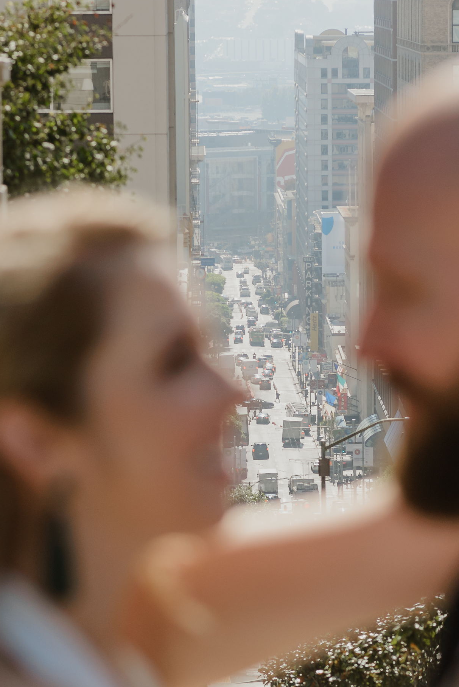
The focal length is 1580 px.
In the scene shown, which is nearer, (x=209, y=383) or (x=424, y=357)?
(x=424, y=357)

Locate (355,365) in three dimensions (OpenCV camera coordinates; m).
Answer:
(0.17, 0.03, 2.08)

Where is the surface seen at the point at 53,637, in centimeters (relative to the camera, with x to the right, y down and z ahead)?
(-21, 35, 190)

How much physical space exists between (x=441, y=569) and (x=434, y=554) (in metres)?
0.03

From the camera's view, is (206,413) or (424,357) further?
(206,413)

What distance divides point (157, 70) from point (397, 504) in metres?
54.0

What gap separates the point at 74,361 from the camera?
1.96m

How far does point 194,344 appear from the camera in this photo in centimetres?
211

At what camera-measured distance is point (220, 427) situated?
211cm

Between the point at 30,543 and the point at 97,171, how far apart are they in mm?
18148

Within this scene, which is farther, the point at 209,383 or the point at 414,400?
the point at 209,383

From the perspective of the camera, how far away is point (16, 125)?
724 inches

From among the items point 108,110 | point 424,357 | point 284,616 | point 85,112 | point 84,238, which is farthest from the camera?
point 108,110

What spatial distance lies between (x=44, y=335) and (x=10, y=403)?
9cm

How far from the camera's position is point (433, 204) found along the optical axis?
5.40 feet

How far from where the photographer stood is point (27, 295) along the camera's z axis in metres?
1.92

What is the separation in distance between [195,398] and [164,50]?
2158 inches

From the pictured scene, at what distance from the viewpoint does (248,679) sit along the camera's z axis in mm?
56930

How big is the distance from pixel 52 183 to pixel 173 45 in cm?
4412

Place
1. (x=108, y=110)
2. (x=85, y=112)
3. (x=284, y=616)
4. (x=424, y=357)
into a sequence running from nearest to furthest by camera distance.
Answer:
(x=424, y=357)
(x=284, y=616)
(x=85, y=112)
(x=108, y=110)

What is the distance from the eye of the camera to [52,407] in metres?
1.96

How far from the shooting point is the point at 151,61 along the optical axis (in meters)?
55.6

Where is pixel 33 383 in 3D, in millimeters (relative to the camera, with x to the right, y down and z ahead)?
(-236, 48, 1930)
